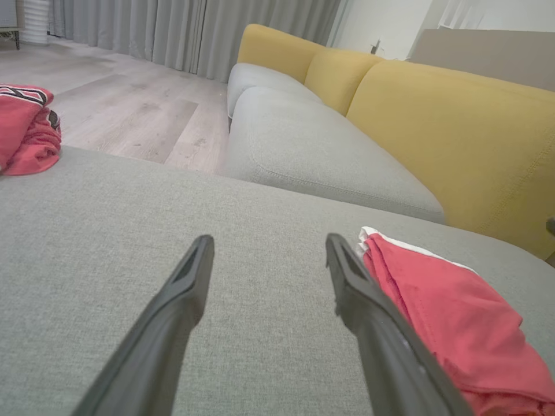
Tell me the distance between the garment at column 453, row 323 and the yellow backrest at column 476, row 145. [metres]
0.738 m

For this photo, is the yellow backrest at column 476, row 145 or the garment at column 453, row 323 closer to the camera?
the garment

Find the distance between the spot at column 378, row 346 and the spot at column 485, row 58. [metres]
1.571 m

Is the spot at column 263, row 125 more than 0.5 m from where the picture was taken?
yes

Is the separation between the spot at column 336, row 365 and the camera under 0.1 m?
no

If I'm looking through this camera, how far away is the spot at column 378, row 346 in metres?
0.066 m

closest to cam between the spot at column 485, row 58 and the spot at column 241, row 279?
the spot at column 241, row 279

